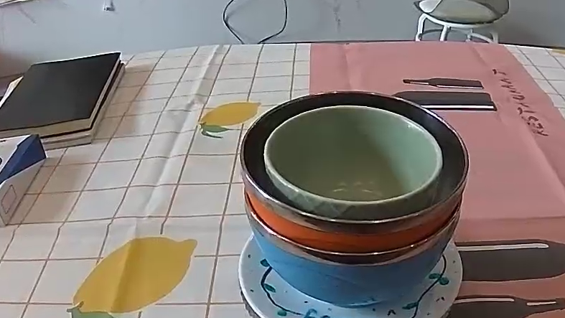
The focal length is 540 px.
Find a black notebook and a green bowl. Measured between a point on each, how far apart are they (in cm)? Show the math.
Black notebook: pixel (58, 99), depth ≈ 55.4 cm
Green bowl: pixel (342, 160), depth ≈ 31.8 cm
Gap across the image ≈ 35.6 cm
Depth gap = 55.4 − 31.8 = 23.6 cm
Total distance = √(gap across the image² + depth gap²) = √(35.6² + 23.6²) = 42.7 cm
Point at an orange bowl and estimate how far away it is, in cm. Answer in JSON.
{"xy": [329, 241], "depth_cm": 25.9}
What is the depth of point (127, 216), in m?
0.429
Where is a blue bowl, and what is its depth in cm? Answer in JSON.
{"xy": [326, 280], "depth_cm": 27.7}
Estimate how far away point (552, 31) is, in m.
1.820
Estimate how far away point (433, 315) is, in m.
0.315
